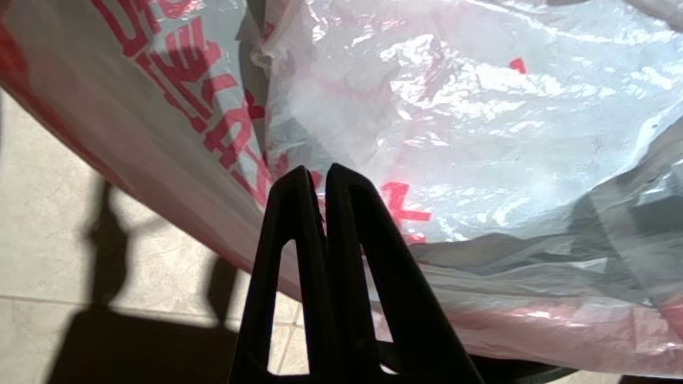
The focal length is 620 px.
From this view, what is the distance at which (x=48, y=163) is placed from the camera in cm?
42.8

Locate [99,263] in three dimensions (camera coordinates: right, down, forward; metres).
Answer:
(-0.190, 0.056, 0.470)

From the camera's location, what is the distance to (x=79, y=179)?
1.452ft

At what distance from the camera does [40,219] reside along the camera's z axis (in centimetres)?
43.8

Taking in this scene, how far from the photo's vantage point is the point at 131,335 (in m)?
0.500

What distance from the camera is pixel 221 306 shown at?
52.9 centimetres

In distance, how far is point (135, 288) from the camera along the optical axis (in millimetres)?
490

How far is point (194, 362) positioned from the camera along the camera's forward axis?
0.535m

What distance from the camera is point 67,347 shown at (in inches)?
18.81

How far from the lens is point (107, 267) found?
1.556 feet
